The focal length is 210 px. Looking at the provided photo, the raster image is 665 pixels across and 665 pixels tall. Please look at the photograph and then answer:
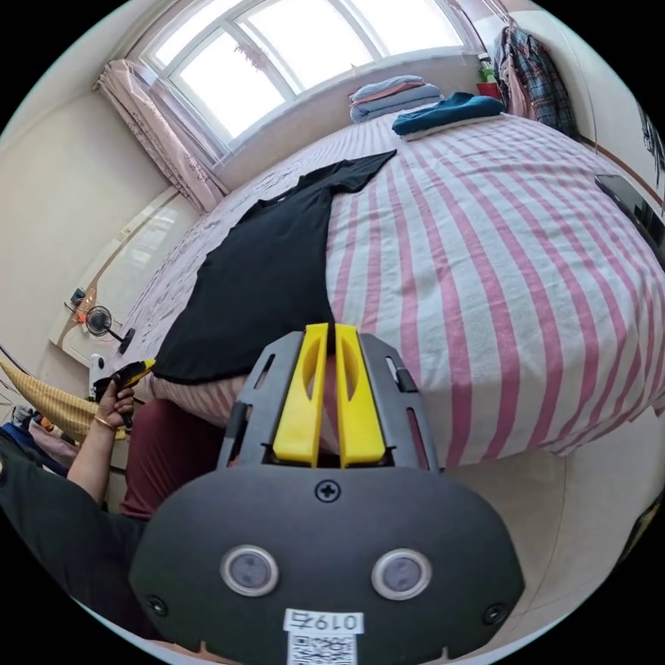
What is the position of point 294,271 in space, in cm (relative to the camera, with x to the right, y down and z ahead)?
(-6.4, -10.2, 34.4)

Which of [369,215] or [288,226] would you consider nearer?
[369,215]

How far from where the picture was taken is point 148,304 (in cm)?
117.2

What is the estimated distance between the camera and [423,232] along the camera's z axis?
250 mm

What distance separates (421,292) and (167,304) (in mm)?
1089

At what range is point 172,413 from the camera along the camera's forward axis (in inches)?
18.44

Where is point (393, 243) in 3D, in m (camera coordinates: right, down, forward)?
(0.085, -0.123, 0.273)

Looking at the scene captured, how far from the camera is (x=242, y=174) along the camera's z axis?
194.4cm

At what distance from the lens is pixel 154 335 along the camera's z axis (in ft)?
2.340

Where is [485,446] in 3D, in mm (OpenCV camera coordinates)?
(154, 115, 163)

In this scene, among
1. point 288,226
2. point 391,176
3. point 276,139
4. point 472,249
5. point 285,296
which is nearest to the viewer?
point 472,249

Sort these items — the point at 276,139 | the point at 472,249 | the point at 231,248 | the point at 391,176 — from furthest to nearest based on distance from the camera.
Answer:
the point at 276,139
the point at 231,248
the point at 391,176
the point at 472,249

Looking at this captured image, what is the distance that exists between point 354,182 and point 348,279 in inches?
13.43

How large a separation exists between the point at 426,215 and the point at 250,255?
43.4cm

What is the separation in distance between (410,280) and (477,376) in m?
0.124

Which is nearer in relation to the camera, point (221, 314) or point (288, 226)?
point (221, 314)

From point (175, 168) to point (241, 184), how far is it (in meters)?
0.870

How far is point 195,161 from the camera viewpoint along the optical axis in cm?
165.7

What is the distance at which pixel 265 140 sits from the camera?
1602mm

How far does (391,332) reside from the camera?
203mm

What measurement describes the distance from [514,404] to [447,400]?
0.201ft

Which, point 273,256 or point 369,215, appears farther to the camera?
point 273,256

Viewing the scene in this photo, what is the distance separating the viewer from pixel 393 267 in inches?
9.77
